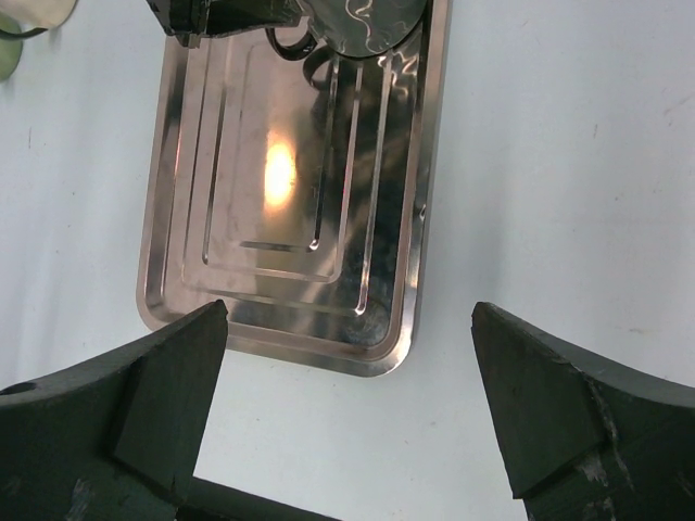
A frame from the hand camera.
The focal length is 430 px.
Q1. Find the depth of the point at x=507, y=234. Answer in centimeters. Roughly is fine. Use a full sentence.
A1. The camera is separated from the point at x=507, y=234 by 28 cm.

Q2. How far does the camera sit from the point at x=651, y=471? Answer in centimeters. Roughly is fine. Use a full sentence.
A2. The point at x=651, y=471 has a depth from the camera of 6 cm.

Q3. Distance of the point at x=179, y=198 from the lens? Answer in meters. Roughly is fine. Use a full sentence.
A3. The z-distance from the camera to the point at x=179, y=198 is 0.38 m.

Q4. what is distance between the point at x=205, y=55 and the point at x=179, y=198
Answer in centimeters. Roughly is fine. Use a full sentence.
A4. The direct distance between the point at x=205, y=55 and the point at x=179, y=198 works out to 13 cm.

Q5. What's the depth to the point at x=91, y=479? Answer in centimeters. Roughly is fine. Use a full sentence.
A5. Looking through the camera, the point at x=91, y=479 is about 7 cm away.

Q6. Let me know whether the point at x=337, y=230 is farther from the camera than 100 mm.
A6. Yep.

